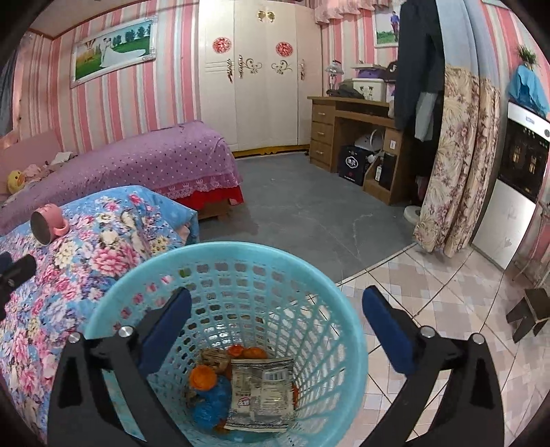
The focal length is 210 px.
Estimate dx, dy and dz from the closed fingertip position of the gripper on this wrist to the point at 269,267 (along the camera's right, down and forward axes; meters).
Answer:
(-0.008, 0.010, 0.106)

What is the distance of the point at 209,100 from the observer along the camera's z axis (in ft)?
6.361

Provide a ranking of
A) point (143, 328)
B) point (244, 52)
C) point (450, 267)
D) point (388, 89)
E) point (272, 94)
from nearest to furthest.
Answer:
1. point (143, 328)
2. point (450, 267)
3. point (388, 89)
4. point (244, 52)
5. point (272, 94)

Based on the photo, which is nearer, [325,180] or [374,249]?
[374,249]

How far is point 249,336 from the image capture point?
0.309 meters

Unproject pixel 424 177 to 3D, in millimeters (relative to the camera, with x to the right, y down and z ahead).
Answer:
(1094, -353, 1246)

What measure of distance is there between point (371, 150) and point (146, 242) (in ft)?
5.864

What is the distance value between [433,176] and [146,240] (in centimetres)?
108.3

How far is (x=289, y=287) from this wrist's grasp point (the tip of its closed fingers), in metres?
0.106

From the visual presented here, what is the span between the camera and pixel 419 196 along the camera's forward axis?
1332 mm

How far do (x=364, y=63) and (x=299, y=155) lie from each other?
1.369 meters

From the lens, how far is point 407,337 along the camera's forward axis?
0.062 m

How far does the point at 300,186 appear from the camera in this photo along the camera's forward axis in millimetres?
1675

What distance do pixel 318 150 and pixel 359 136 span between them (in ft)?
1.518

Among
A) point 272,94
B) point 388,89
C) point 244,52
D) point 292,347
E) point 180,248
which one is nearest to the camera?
point 180,248

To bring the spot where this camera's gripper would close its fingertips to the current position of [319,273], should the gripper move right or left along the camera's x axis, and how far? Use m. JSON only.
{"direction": "right", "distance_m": 0.041}

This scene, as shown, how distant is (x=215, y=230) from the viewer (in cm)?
116.9

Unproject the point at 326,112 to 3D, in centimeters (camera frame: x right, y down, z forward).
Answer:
(47.8, -107.2, 176.7)

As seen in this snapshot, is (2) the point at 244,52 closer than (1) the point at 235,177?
No

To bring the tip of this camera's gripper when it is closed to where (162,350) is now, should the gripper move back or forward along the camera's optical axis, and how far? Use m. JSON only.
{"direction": "back", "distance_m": 0.060}

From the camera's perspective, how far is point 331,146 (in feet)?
6.074

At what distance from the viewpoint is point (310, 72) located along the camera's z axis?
2192 millimetres

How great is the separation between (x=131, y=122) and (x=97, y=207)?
2718 mm

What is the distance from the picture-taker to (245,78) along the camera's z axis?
196.4 centimetres

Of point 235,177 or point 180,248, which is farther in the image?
point 235,177

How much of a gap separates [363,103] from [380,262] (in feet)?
4.042

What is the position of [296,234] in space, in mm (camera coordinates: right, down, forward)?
(114, 47, 1132)
